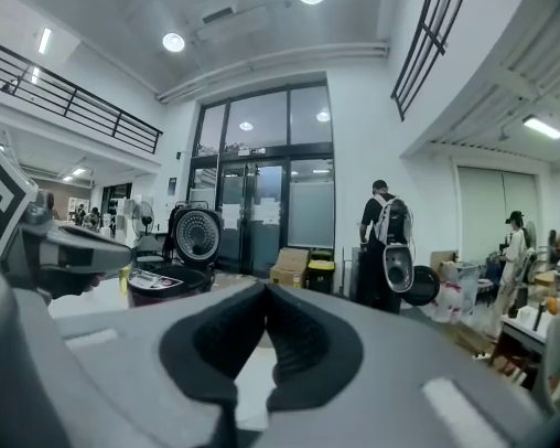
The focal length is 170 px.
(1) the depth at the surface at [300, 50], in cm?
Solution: It's about 232.7 cm away.
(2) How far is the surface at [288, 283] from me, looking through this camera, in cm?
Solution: The surface at [288, 283] sits about 231.8 cm away.
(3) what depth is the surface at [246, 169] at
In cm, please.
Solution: That's 338.9 cm.
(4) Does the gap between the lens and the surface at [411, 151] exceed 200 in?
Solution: no
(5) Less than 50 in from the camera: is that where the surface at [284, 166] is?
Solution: no
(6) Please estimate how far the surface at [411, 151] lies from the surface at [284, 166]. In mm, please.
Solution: About 2303 mm, straight-line.
